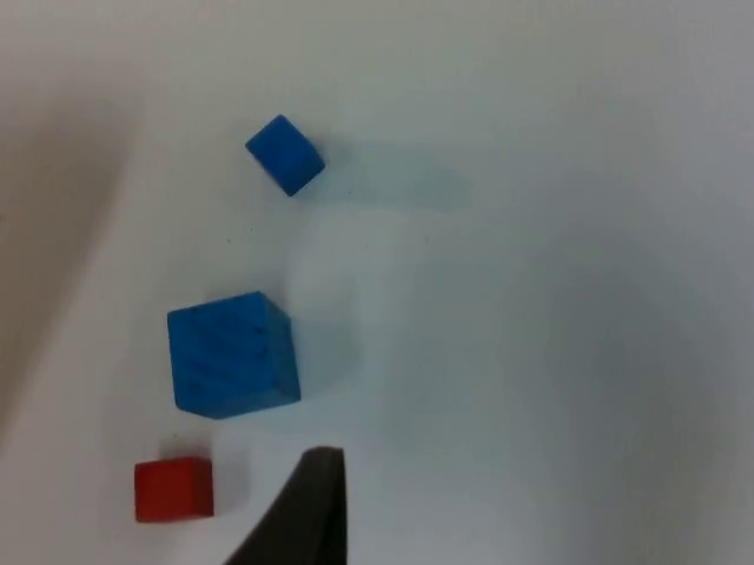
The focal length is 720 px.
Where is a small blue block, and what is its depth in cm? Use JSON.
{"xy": [285, 155], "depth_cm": 39.8}
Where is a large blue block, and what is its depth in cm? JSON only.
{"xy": [230, 354], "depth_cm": 34.6}
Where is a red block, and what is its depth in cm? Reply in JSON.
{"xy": [173, 490], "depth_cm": 35.2}
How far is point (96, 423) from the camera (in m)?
0.399
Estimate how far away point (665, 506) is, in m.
0.342
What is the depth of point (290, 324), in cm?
39.6
